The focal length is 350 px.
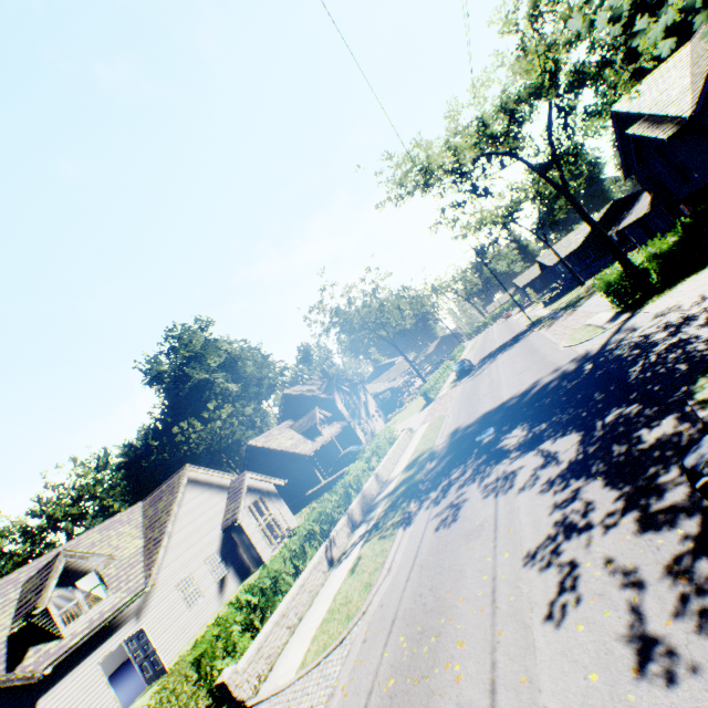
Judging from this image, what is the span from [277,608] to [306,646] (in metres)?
2.02

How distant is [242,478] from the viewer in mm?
23875

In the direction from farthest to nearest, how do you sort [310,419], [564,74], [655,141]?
[310,419], [655,141], [564,74]

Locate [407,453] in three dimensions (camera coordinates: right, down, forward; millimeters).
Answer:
(3533, 6520, 23312)

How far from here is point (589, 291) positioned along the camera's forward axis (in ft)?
122

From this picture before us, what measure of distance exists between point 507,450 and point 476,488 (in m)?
2.15

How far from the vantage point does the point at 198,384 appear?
60.6 metres

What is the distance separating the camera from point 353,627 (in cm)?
913

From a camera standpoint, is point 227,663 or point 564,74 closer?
point 227,663

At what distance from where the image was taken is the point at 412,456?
70.9 ft

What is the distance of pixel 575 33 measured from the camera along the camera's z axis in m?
15.3

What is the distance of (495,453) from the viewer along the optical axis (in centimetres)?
1365

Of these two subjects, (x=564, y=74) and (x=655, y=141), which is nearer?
(x=564, y=74)

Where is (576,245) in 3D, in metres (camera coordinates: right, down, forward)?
(31.86, -15.57, 50.59)

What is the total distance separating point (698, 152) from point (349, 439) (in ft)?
123

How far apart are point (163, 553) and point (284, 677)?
12867mm

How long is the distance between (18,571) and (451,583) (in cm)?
2256

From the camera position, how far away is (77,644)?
14250 millimetres

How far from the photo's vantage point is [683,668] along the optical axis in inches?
159

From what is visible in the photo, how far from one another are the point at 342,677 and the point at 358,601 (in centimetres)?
236

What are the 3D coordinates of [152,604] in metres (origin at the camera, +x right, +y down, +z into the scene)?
(-9.83, 12.20, 17.23)

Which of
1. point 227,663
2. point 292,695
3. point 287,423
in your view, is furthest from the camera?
point 287,423

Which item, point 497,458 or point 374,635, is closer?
point 374,635
